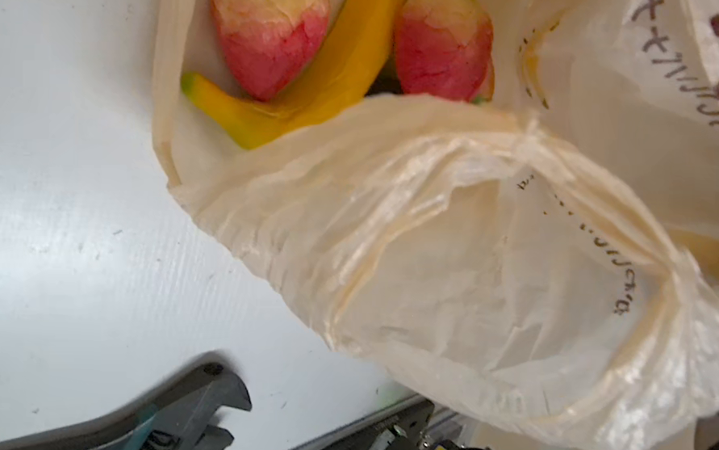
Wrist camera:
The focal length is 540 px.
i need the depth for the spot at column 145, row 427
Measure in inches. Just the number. 11.7
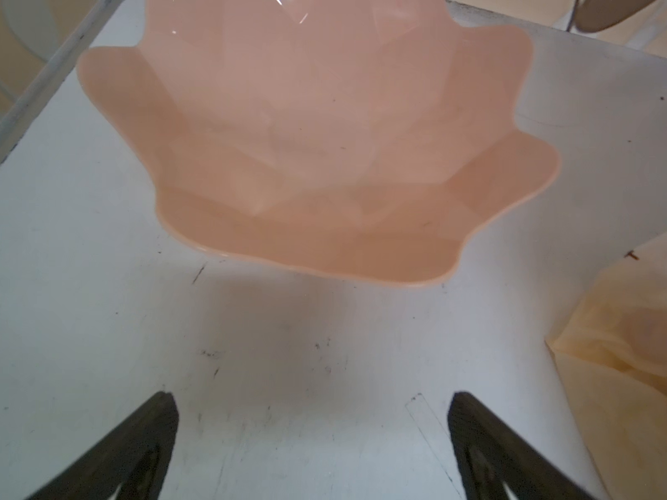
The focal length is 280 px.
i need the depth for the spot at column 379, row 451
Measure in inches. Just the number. 5.9
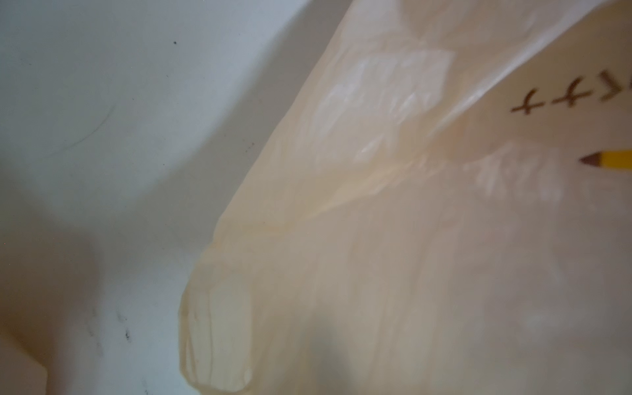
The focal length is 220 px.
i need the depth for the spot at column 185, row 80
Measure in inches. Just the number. 6.3
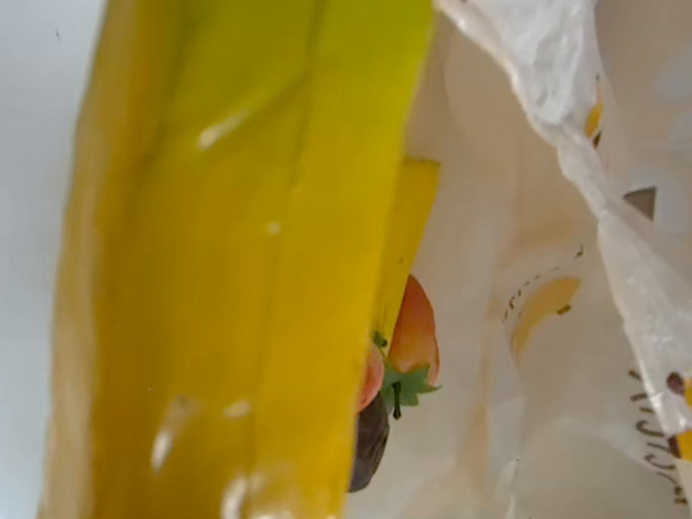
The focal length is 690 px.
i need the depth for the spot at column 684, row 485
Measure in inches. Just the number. 10.0
